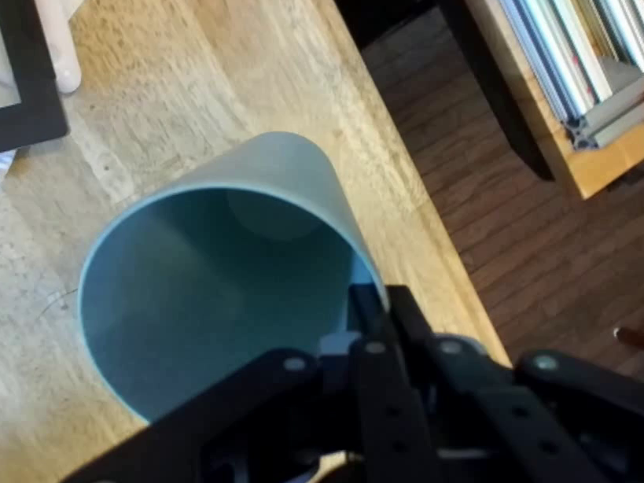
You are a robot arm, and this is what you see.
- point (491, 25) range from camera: 57.4 centimeters
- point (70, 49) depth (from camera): 40.0 centimeters
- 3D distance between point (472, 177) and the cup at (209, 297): 140.6 centimeters
